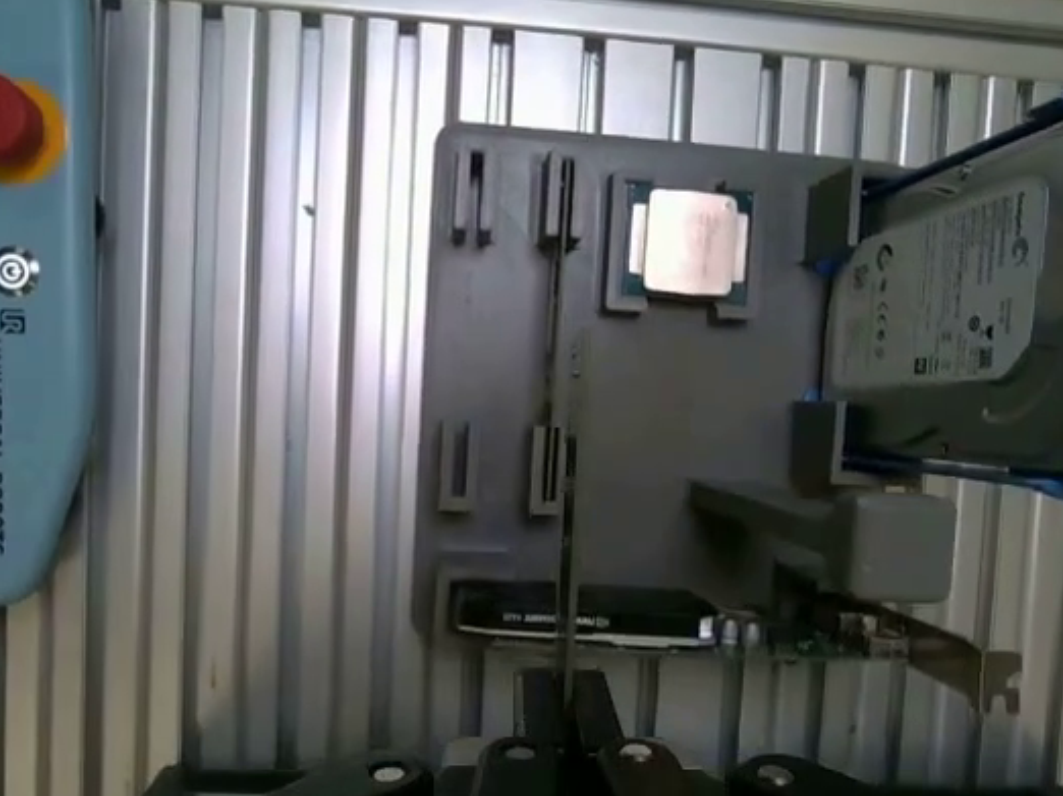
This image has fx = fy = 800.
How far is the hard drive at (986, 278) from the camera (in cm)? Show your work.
True span ≈ 9.8 cm
Endpoints: (986, 155), (986, 465)
Apparent span = 465 − 155 = 310 px
Depth = focal length × true span ÷ apparent span = 800 × 9.8 ÷ 310 = 25.3 cm
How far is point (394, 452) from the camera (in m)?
0.34
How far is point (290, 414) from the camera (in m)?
0.34
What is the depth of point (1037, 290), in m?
0.23
